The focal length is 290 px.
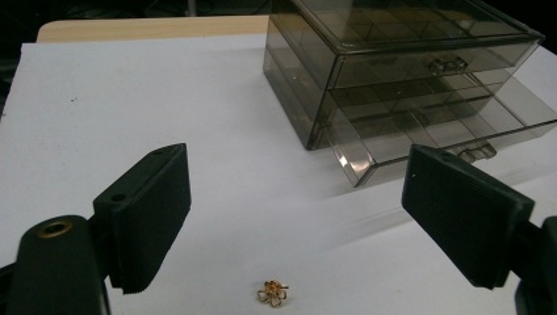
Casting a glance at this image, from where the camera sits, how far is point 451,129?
0.320m

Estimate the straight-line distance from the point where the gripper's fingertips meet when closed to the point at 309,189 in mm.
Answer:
140

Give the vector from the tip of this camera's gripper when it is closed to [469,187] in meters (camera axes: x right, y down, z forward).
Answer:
(0.043, 0.001, -0.036)

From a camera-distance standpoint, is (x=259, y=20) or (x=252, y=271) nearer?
(x=252, y=271)

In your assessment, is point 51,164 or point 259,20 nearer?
point 51,164

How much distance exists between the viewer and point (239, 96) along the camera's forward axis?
0.317 metres

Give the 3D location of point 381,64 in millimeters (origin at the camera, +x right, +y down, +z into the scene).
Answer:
(81, -74, 225)

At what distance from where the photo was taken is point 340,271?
20.9 cm

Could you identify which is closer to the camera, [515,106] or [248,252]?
[248,252]

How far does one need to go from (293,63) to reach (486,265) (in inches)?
9.17

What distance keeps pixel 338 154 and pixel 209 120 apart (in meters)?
0.135

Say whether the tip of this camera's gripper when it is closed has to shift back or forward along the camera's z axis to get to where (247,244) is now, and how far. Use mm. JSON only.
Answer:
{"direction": "forward", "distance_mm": 99}

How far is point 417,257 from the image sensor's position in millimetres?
224

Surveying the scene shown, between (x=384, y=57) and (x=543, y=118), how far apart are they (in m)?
0.192

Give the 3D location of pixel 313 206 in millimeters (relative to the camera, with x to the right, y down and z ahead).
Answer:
(29, 41, 241)

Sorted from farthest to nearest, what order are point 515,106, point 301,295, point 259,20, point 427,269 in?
1. point 259,20
2. point 515,106
3. point 427,269
4. point 301,295

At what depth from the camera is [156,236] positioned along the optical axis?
7.8 cm

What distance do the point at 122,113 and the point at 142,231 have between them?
9.65 inches

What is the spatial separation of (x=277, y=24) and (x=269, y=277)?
23.5 centimetres

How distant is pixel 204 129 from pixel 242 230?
112 millimetres

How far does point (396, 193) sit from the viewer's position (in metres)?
0.259

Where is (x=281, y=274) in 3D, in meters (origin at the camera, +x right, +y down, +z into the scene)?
(0.002, 0.083, 0.202)

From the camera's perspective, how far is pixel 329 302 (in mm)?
195

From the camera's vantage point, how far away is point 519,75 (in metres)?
0.439

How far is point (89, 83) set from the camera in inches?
11.70

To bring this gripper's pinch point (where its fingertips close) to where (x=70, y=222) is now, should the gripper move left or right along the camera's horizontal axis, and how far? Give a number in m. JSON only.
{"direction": "left", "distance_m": 0.057}

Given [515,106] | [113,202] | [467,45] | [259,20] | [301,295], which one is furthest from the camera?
[259,20]
